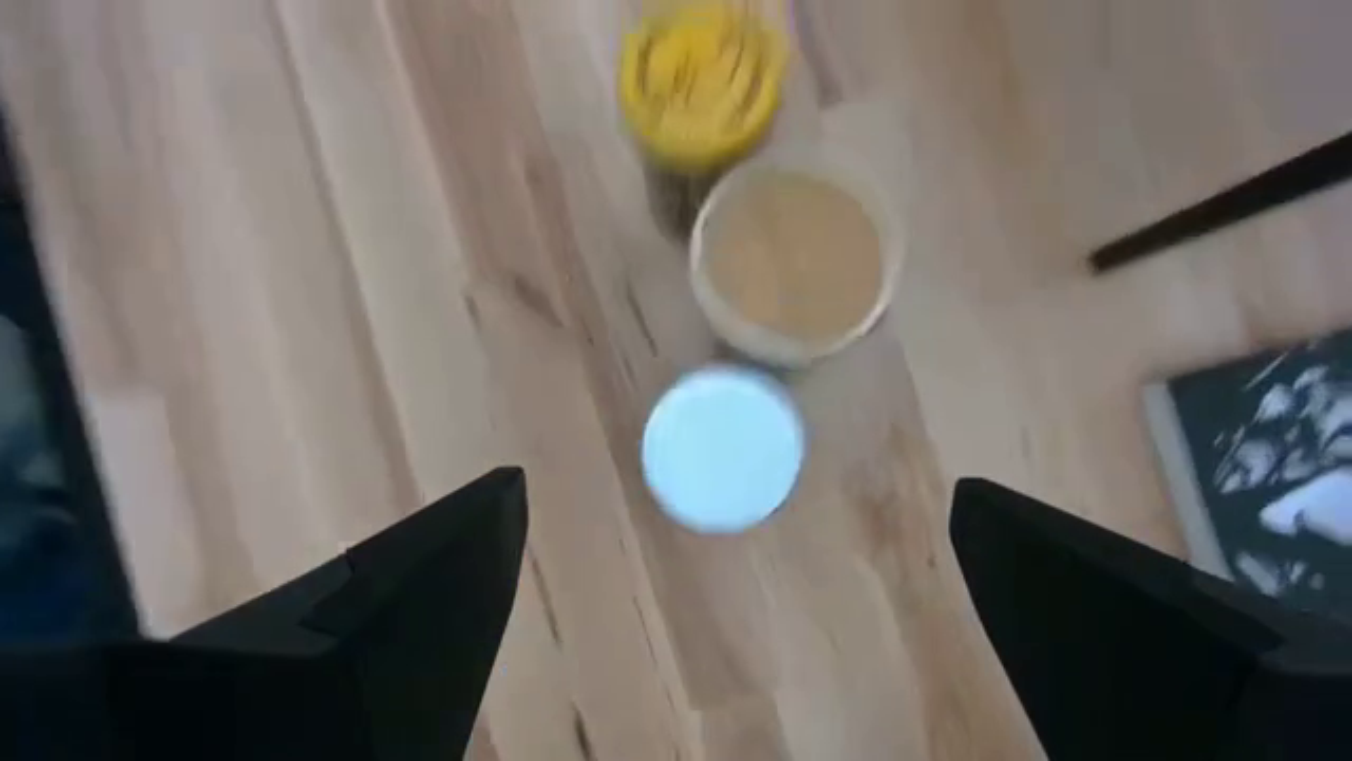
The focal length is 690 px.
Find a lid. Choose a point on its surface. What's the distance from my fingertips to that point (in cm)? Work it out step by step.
Where the fingertips would meet: at (746, 502), depth: about 10.9 cm
Lid: at (702, 64), depth: about 19.5 cm
Ahead = object depth - fingertip depth = 19.5 - 10.9 = 8.6 cm
Right of the fingertips: about -0.4 cm
Down from the fingertips: about -11.0 cm
Total distance = sqrt(ahead^2 + right^2 + down^2) = sqrt(8.6^2 + (-0.4)^2 + (-11.0)^2) = 14.0 cm
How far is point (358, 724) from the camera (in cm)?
6.1
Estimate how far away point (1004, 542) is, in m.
0.092
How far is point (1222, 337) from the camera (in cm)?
28.9
